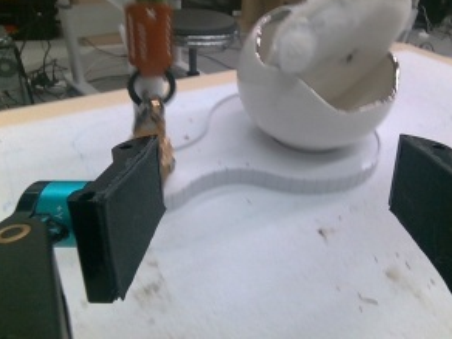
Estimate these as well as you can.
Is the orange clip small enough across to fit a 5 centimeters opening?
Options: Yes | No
Yes
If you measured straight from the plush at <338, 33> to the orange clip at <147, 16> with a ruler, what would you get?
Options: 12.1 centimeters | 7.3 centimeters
12.1 centimeters
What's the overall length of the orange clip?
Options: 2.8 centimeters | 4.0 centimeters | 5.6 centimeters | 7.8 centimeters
4.0 centimeters
